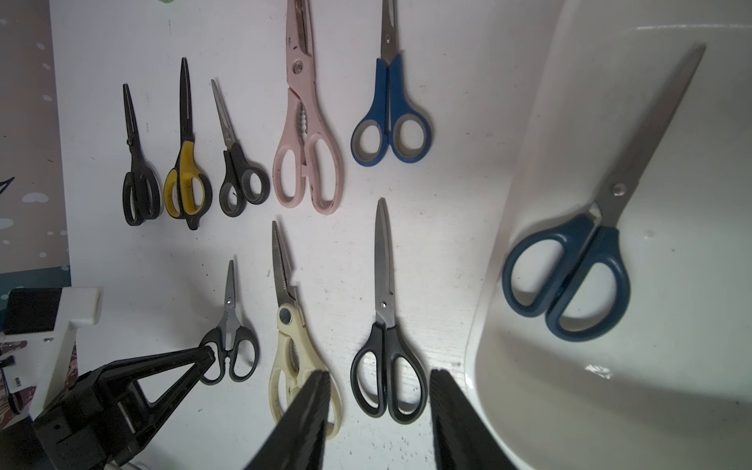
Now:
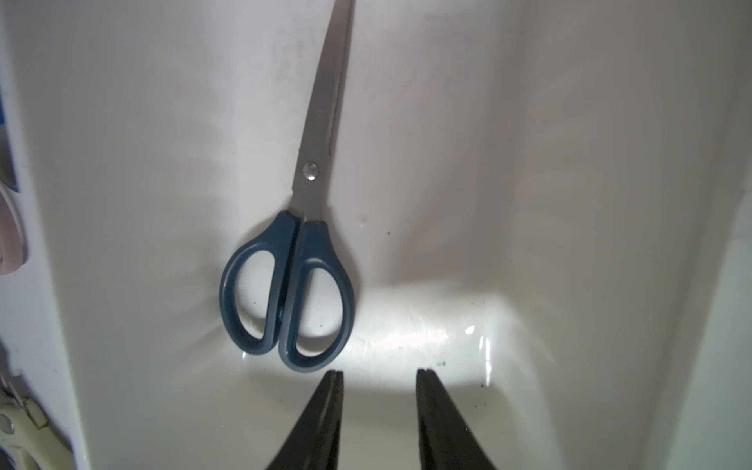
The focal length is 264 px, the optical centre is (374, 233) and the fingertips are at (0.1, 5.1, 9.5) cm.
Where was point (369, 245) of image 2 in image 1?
[648, 255]
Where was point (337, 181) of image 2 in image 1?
[633, 200]
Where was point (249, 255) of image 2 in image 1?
[536, 241]
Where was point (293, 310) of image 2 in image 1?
[572, 291]
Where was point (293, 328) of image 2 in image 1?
[563, 306]
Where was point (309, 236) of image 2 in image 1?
[603, 237]
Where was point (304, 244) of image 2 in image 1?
[599, 243]
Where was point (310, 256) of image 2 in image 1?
[600, 253]
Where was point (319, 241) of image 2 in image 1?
[609, 243]
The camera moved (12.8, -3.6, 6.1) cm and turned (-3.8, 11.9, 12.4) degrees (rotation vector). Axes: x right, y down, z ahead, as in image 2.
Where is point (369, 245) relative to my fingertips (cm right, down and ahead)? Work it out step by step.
Same point in image 1: (648, 255)
Lens distortion: small
Corrected for the turn = (648, 255) rotated by (3.8, -11.9, -12.4) degrees = (551, 191)
Disparity in x = 551 - 369 = 182 px
Pixels from centre = 551 - 374 = 177 px
Depth = (focal length * move right - pixels from centre * move ahead) / disparity = (264 * 12.8 - 177 * 6.1) / 182 = (3379.2 - 1079.7) / 182 = 2299.5 / 182 = 12.6 cm
Right of the camera = (x - centre x) * depth / focal length = (369 - 374) * 12.6 / 264 = -0.2 cm
Down from the camera = (y - centre y) * depth / focal length = (245 - 233) * 12.6 / 264 = 0.6 cm
From the fingertips = (right, down, depth) - fingertips = (-0.2, 0.6, 12.6) - (0.1, 5.1, 9.5) = (-0.3, -4.5, 3.1) cm
Between the fingers? no
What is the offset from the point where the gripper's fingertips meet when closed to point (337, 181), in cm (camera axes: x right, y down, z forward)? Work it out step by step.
Same point in image 1: (633, 200)
Lens distortion: small
Corrected for the turn = (633, 200) rotated by (3.8, -11.9, -12.4) degrees = (533, 146)
Disparity in x = 533 - 337 = 196 px
Pixels from centre = 533 - 374 = 159 px
Depth = (focal length * move right - pixels from centre * move ahead) / disparity = (264 * 12.8 - 159 * 6.1) / 196 = (3379.2 - 969.9) / 196 = 2409.3 / 196 = 12.3 cm
Right of the camera = (x - centre x) * depth / focal length = (337 - 374) * 12.3 / 264 = -1.7 cm
Down from the camera = (y - centre y) * depth / focal length = (181 - 233) * 12.3 / 264 = -2.4 cm
From the fingertips = (right, down, depth) - fingertips = (-1.7, -2.4, 12.3) - (0.1, 5.1, 9.5) = (-1.8, -7.5, 2.8) cm
Between the fingers? no
